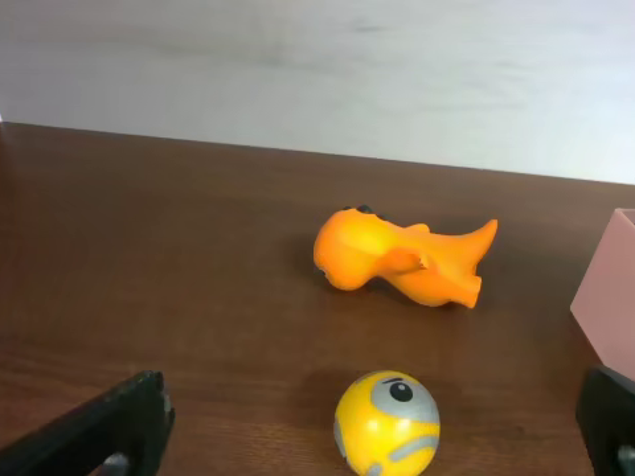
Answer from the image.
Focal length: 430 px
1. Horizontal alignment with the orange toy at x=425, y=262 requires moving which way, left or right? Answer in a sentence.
To bring the tool in line with the orange toy at x=425, y=262, nudge it right.
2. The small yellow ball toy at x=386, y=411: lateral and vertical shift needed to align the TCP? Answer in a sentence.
The end effector points straight at the small yellow ball toy at x=386, y=411 after shifting 0 centimetres right and 10 centimetres down.
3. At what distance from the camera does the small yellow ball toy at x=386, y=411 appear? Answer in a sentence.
Measured from the camera, the small yellow ball toy at x=386, y=411 is 21 centimetres away.
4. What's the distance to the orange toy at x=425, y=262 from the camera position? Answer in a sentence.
Seen from the camera, the orange toy at x=425, y=262 lies at a depth of 32 centimetres.
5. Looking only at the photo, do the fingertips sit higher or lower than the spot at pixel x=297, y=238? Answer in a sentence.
The fingertips are lower in the photo.
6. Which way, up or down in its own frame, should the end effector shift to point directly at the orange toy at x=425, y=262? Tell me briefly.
Go down.
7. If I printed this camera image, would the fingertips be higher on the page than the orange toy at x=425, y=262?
No.
